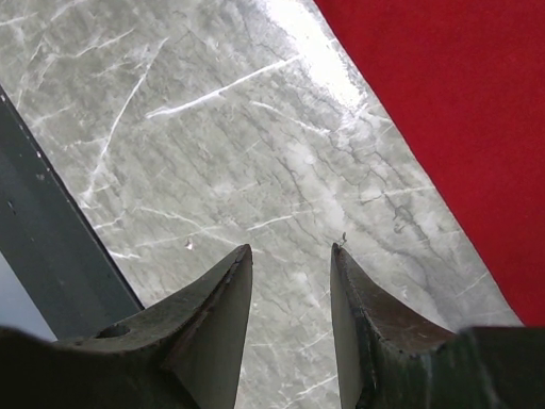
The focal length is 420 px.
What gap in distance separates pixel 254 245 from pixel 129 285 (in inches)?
4.78

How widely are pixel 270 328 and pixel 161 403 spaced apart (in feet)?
0.64

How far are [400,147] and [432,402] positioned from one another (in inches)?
6.18

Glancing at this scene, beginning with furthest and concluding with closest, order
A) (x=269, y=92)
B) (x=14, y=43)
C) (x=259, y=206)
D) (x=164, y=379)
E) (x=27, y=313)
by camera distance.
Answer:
(x=27, y=313) > (x=14, y=43) > (x=259, y=206) > (x=269, y=92) > (x=164, y=379)

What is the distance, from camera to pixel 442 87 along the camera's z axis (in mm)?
169

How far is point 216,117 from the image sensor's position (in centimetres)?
23.3

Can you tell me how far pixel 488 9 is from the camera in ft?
0.50

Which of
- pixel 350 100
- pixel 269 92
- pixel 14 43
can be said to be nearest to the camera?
pixel 350 100

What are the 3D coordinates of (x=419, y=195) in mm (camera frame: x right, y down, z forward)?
(67, -4, 186)

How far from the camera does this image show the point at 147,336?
0.245 feet

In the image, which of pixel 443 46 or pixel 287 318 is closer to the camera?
pixel 443 46

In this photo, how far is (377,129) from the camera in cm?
18.9

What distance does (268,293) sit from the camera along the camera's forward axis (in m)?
0.25

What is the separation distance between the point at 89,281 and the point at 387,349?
31.5cm

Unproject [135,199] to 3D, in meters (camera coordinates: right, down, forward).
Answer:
(-0.090, -0.003, 0.284)

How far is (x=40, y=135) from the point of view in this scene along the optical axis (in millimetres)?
320

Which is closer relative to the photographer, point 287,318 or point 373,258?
point 373,258

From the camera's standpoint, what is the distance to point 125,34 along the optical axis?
0.25 meters

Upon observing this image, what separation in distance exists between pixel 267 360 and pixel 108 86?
0.20 meters

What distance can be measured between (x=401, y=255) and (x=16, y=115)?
0.30m

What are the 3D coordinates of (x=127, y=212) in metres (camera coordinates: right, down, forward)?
(-0.098, 0.005, 0.292)

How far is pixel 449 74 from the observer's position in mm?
166

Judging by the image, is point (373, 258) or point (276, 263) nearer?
point (373, 258)
